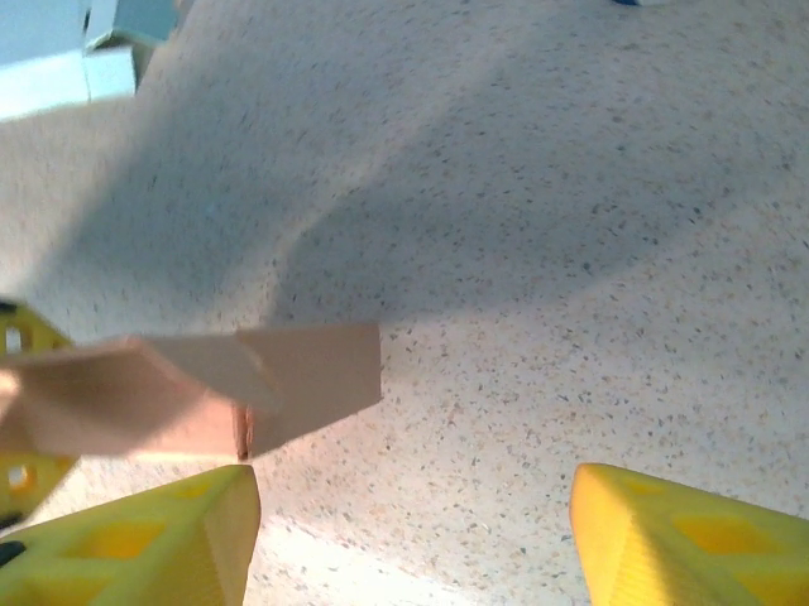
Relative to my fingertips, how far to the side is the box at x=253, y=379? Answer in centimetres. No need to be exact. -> left: 5
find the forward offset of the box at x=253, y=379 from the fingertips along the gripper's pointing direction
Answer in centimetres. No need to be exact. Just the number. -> 5
